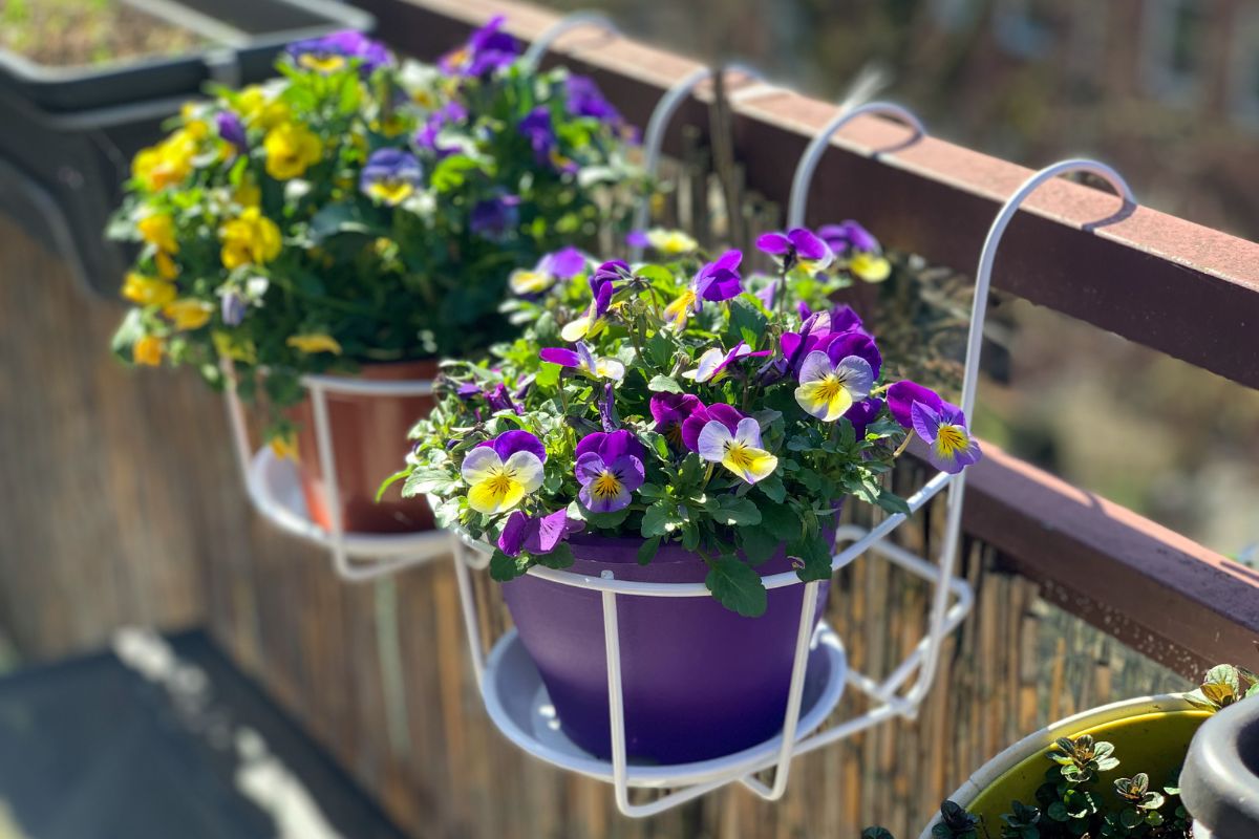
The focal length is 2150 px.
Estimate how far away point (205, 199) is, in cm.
101.1
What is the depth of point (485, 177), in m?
1.007
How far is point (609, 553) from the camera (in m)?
0.815
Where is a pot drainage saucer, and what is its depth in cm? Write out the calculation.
Location: (556, 749)
Edge pixels: (491, 718), (833, 708)
Apparent size = √((833 − 491)² + (718 − 708)²) = 342 px
Physical size ≈ 14.6 cm
Depth = focal length × physical size / apparent size = 2150 × 14.6 / 342 = 91.8 cm
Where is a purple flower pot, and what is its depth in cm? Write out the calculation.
Location: (660, 654)
Edge pixels: (511, 617), (788, 687)
Apparent size = √((788 − 511)² + (687 − 617)²) = 286 px
Physical size ≈ 11.4 cm
Depth = focal length × physical size / apparent size = 2150 × 11.4 / 286 = 85.7 cm
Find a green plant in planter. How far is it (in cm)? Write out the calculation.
Location: (678, 421)
Edge pixels: (415, 440), (959, 410)
Apparent size = √((959 − 415)² + (440 − 410)²) = 545 px
Physical size ≈ 20.5 cm
Depth = focal length × physical size / apparent size = 2150 × 20.5 / 545 = 80.9 cm
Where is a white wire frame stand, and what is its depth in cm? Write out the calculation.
Location: (852, 546)
Edge pixels: (616, 798), (1129, 189)
Apparent size = √((1129 − 616)² + (798 − 189)²) = 796 px
Physical size ≈ 33.1 cm
Depth = focal length × physical size / apparent size = 2150 × 33.1 / 796 = 89.4 cm
